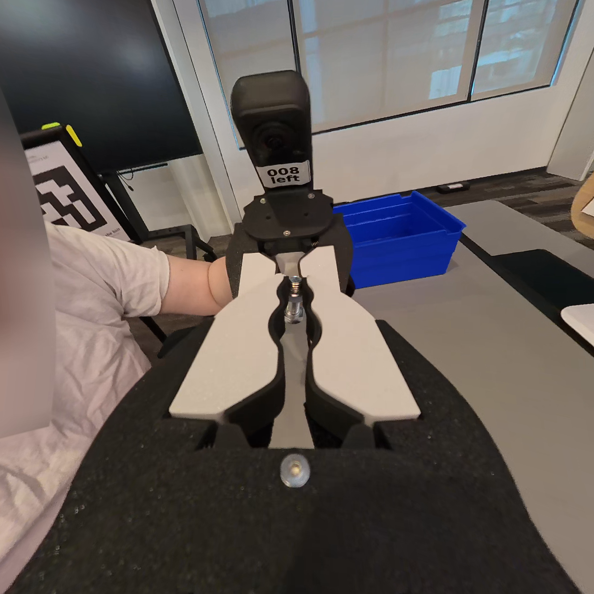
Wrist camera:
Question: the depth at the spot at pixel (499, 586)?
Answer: 37 mm

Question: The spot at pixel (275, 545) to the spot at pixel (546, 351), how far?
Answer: 439 mm

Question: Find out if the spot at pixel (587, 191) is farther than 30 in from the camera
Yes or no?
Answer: no

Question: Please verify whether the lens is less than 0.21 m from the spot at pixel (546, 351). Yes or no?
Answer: no

